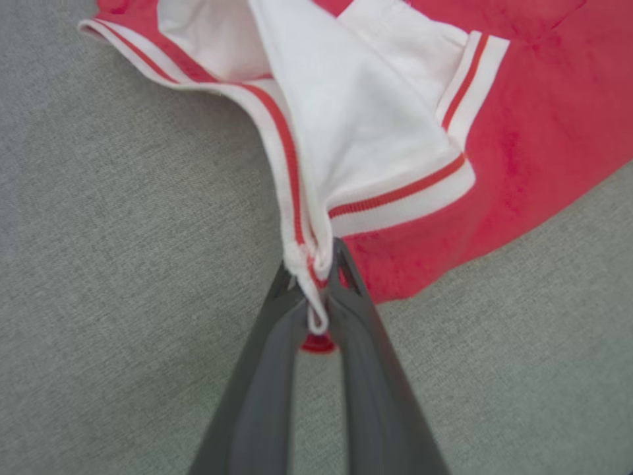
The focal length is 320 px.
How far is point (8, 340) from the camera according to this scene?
0.131 metres

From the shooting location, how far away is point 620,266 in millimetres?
157

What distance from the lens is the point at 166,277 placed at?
0.447 ft

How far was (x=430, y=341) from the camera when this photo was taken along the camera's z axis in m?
0.146

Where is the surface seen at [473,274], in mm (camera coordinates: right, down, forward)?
(72, 17, 148)

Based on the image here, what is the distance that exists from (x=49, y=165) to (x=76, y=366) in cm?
9.0

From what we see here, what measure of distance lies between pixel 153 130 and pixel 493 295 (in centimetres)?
17.2

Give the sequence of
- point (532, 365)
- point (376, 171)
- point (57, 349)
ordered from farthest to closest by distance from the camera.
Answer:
point (532, 365)
point (57, 349)
point (376, 171)

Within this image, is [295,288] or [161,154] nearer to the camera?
[295,288]

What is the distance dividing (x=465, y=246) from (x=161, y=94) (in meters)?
0.155

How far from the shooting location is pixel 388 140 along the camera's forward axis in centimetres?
10.4

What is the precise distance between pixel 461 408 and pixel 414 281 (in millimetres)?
64

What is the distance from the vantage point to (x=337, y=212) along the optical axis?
110 mm

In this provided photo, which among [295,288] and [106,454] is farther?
[106,454]

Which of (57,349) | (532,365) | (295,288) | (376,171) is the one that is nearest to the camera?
(295,288)

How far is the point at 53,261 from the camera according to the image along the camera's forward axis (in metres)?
0.134

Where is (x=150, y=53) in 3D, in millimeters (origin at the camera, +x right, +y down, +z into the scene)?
(-73, -81, 133)

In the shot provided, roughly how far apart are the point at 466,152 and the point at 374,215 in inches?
2.50

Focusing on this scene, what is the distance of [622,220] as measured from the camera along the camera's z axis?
0.157 m

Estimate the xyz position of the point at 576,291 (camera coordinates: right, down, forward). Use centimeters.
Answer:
(12.4, 2.6, 15.4)

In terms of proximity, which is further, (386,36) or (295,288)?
(386,36)

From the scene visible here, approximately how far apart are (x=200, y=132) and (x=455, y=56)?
0.120 meters

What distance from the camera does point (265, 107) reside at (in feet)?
0.314
